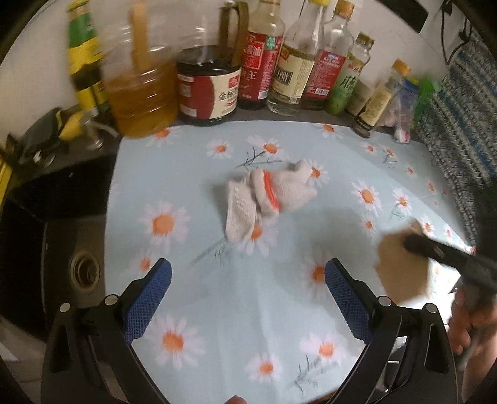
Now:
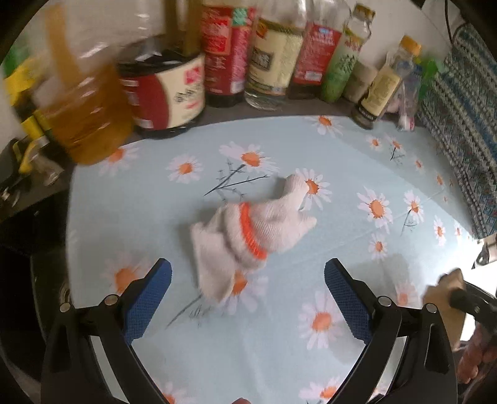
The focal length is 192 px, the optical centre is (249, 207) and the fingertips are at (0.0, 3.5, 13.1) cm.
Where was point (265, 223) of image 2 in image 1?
[281, 182]
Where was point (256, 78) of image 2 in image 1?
[277, 90]
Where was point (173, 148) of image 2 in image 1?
[210, 133]
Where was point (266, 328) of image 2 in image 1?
[275, 272]
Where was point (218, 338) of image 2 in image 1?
[236, 275]
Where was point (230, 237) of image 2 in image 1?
[256, 189]
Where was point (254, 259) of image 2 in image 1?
[271, 207]
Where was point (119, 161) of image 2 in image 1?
[164, 138]
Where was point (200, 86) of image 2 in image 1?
[236, 91]
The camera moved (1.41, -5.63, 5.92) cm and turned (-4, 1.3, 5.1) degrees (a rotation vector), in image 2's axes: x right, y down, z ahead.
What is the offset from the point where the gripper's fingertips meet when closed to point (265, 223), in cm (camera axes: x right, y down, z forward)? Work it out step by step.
Match in image 1: (281, 182)
Lens distortion: small
Corrected for the turn = (281, 182) rotated by (4, -1.3, -5.1) degrees = (274, 166)
Shift in y = 166 - 223 = -57 px
Pixels from centre = 166 - 207 = -41 px
Depth = (focal length * move down - pixels from centre * move ahead) / shift = (192 * (-5.63) - (-41) * 5.92) / (-57) = (-1080.96 - (-242.72)) / (-57) = -838.24 / (-57) = 14.7 cm
Right of the camera = (x - centre x) * depth / focal length = (265 - 249) * 14.7 / 192 = 1.2 cm
Down from the camera = (y - centre y) * depth / focal length = (223 - 207) * 14.7 / 192 = 1.2 cm
Offset = (right, down, depth) - fingertips = (1.2, 1.2, 14.7) - (0.0, 3.5, 13.1) = (1.2, -2.3, 1.6) cm
Would the fingertips close on that exact spot? no
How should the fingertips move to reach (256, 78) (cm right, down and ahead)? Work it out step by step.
Match in image 1: (277, 90)
Lens distortion: too large to triangulate
Depth ≈ 20.6 cm
Right of the camera ≈ 0.8 cm
Down from the camera ≈ -16.5 cm
Offset = (right, down, depth) - fingertips = (0.8, -16.5, 20.6) - (0.0, 3.5, 13.1) = (0.8, -20.0, 7.5) cm
Would the fingertips close on that exact spot? no
